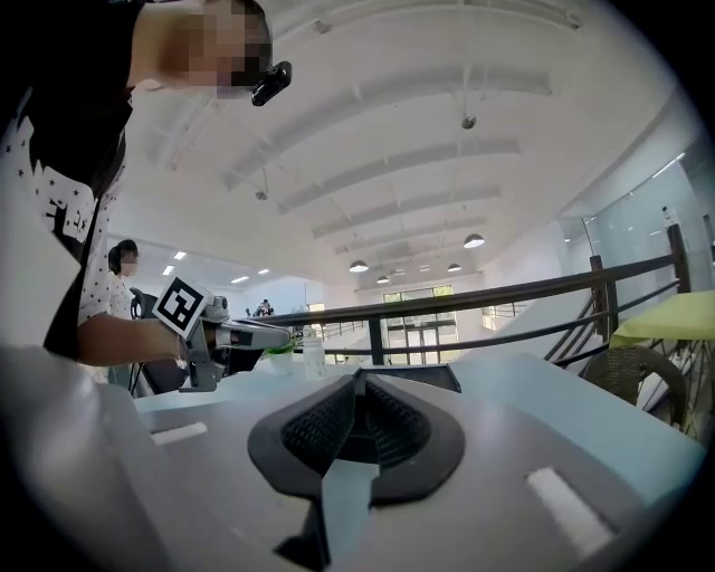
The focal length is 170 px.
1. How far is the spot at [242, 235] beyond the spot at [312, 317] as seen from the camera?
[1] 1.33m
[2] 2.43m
2
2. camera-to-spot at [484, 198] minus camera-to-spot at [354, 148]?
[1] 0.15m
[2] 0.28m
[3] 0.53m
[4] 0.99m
4
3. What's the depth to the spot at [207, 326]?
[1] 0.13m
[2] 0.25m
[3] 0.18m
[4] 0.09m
3
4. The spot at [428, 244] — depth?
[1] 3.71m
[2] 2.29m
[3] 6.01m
3
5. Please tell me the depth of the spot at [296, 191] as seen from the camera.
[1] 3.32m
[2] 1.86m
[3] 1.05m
1
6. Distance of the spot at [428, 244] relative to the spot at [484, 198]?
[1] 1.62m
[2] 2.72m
2
